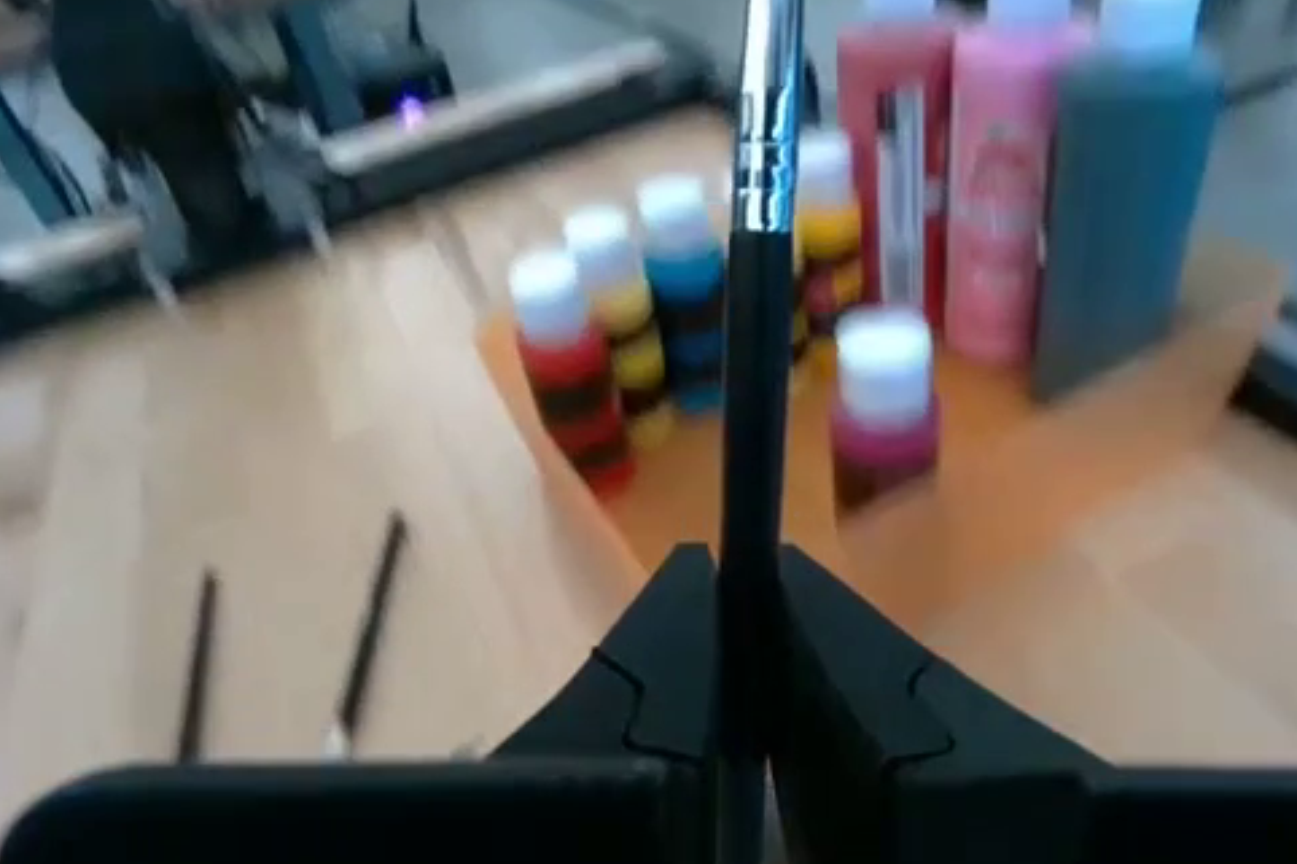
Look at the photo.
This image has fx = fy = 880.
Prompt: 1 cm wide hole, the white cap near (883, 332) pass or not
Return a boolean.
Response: false

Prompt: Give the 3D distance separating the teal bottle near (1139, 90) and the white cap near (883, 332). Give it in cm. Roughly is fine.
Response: 11 cm

